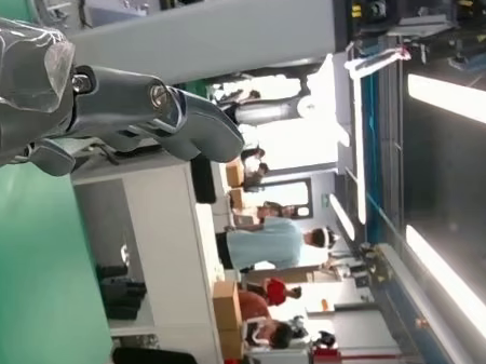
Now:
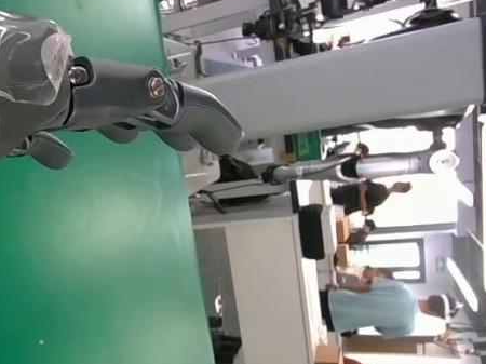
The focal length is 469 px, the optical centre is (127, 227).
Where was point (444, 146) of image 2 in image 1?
[309, 92]
